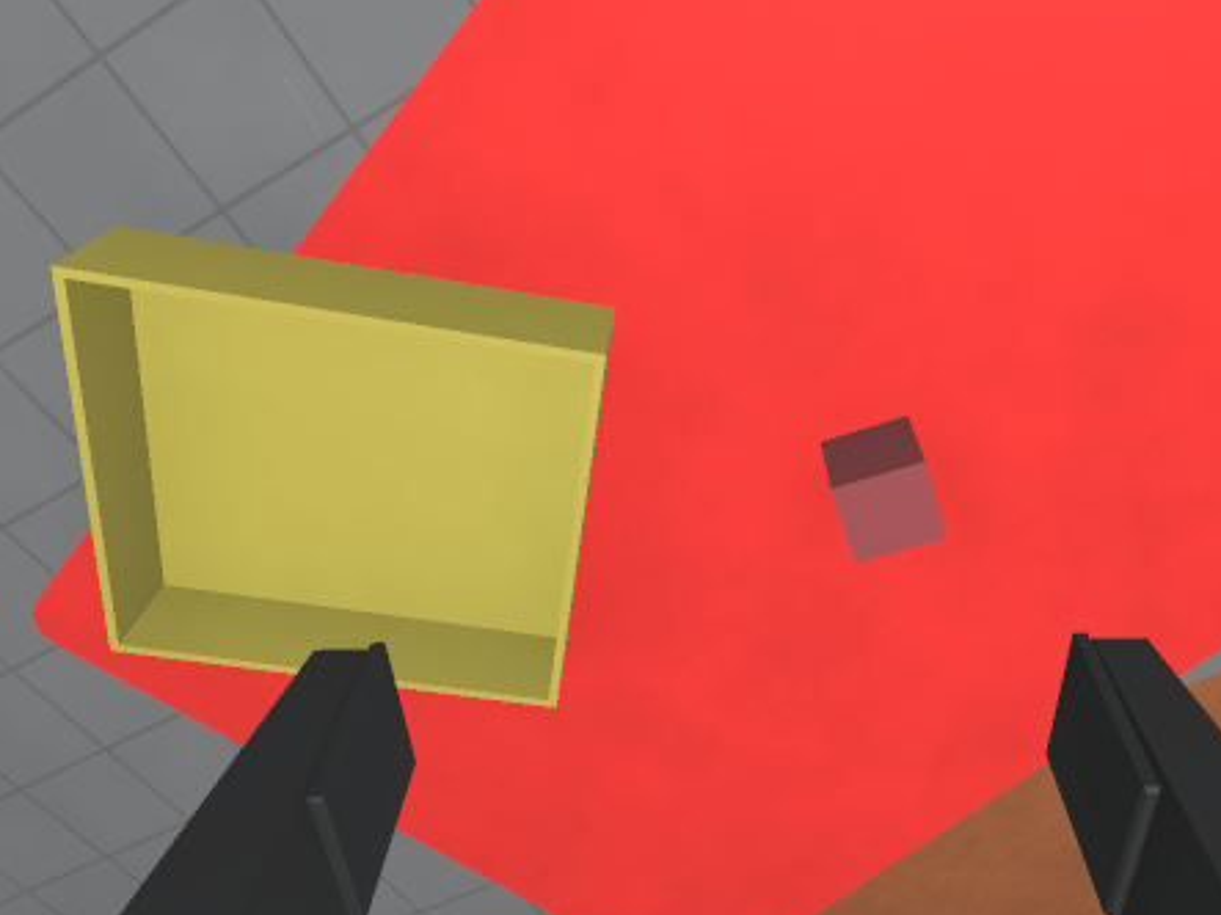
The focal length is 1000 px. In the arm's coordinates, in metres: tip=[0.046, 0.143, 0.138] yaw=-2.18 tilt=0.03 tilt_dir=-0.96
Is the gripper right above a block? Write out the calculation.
Block: pixel (883, 489)
Going straight down, the gripper lands at: (709, 169)
Offset right in the image ≈ 0.052 m
Offset up in the image ≈ -0.093 m
Image right, in the arm's axes = (cos(yaw), sin(yaw)) = (cos(-2.18), sin(-2.18)) = (-0.572, -0.820)
Image up, in the arm's axes = (-sin(yaw), cos(yaw)) = (0.820, -0.572)
Move = offset right * image right + offset up * image up = 0.052 * (-0.572, -0.820) + (-0.093) * (0.820, -0.572) = (-0.106, 0.011) m
Goal = tip + move = (0.046, 0.143) + (-0.106, 0.011) = (-0.060, 0.154) m
Distance to move = sqrt((-0.106)^2 + 0.011^2) = 0.107 m
Lined up (within 0.02 m)? 0.107 >= 0.02, so no
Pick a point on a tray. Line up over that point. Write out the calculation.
Tray: pixel (332, 461)
Going straight down, the gripper lands at: (709, 169)
Offset right in the image ≈ -0.131 m
Offset up in the image ≈ -0.094 m
Image right, in the arm's axes = (cos(yaw), sin(yaw)) = (cos(-2.18), sin(-2.18)) = (-0.572, -0.820)
Image up, in the arm's axes = (-sin(yaw), cos(yaw)) = (0.820, -0.572)
Move = offset right * image right + offset up * image up = -0.131 * (-0.572, -0.820) + (-0.094) * (0.820, -0.572) = (-0.002, 0.161) m
Goal = tip + move = (0.046, 0.143) + (-0.002, 0.161) = (0.044, 0.304) m
Distance to move = sqrt((-0.002)^2 + 0.161^2) = 0.161 m
Lined up already (within 0.02 m)? 0.161 >= 0.02, so no
